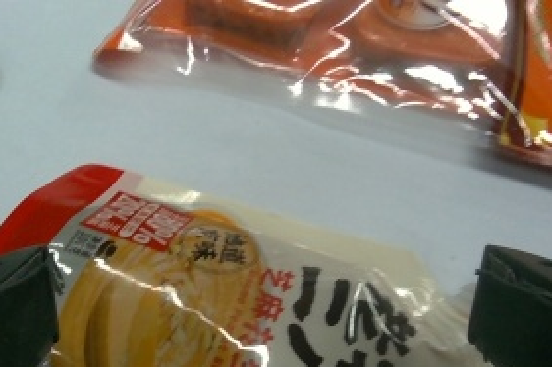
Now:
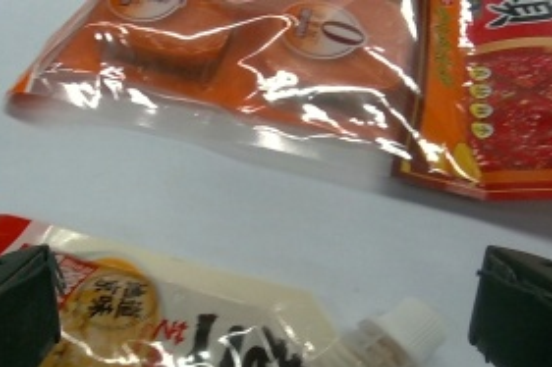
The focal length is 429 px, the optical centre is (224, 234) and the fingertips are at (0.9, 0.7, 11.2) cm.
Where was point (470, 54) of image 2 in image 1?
out of view
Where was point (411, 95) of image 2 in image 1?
[509, 70]
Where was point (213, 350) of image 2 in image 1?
[319, 300]
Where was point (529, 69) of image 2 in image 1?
out of view
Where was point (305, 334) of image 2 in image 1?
[410, 293]
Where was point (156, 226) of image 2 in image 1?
[246, 185]
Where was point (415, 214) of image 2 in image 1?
[512, 189]
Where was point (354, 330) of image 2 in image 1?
[458, 293]
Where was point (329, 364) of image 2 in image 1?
[435, 322]
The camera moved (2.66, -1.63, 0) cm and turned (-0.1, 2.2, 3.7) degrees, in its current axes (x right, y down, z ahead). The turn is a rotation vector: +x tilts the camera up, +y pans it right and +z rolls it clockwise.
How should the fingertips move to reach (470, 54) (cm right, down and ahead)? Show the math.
Same point in image 1: out of view, so can't triangulate
Depth by eye ~ 19.3 cm
Right of the camera ~ 11.2 cm
Down from the camera ~ -8.2 cm
Offset = (right, down, depth) - fingertips = (11.2, -8.2, 19.3) - (0.9, 0.7, 11.2) = (10.3, -8.9, 8.1) cm
Between the fingers? no
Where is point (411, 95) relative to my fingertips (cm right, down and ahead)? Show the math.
Same point in image 1: (509, 70)
Lens distortion: small
Corrected for the turn = (509, 70) rotated by (0.1, -2.2, -3.7) degrees = (475, 56)
Parallax in x = 475 - 411 = 64 px
Pixels from centre = 475 - 224 = 251 px
Depth = (focal length * move right - pixels from centre * move ahead) / parallax = (429 * 2.66 - 251 * 0) / 64 = (1141.14 - 0) / 64 = 1141.14 / 64 = 17.8 cm
Right of the camera = (x - centre x) * depth / focal length = (411 - 224) * 17.8 / 429 = 7.8 cm
Down from the camera = (y - centre y) * depth / focal length = (95 - 234) * 17.8 / 429 = -5.8 cm
Offset = (right, down, depth) - fingertips = (7.8, -5.8, 17.8) - (0.9, 0.7, 11.2) = (6.9, -6.5, 6.6) cm
Between the fingers? no
